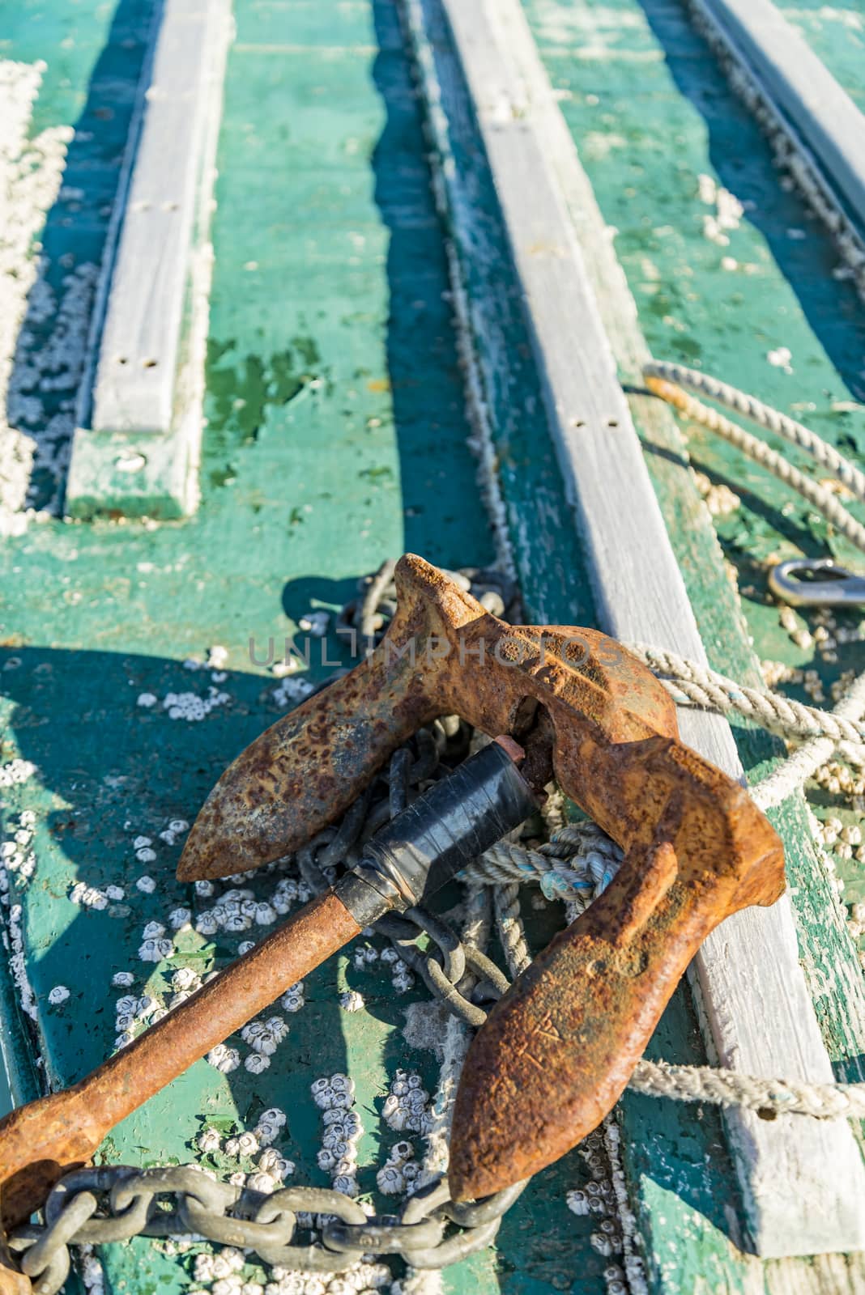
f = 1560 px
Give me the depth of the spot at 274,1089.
Maybe 88.5 cm.
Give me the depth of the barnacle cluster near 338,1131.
Maybe 86.8 cm.
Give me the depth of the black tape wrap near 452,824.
Maybe 87.3 cm.
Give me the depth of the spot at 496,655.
Maybe 88.4 cm.
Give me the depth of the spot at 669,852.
Maybe 78.5 cm.
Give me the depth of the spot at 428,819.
Maybe 87.4 cm.
